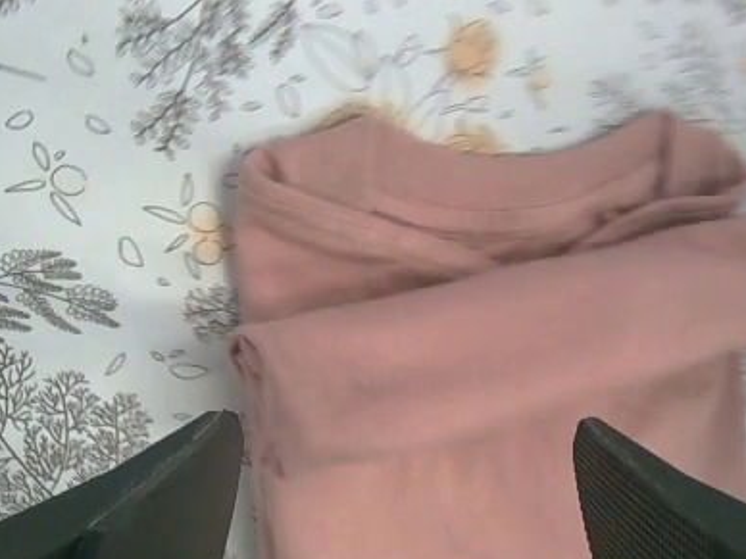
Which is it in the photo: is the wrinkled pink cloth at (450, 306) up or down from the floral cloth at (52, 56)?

down

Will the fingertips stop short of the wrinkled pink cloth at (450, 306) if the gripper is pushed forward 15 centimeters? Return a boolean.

false

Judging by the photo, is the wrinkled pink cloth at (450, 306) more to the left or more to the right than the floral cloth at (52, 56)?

right

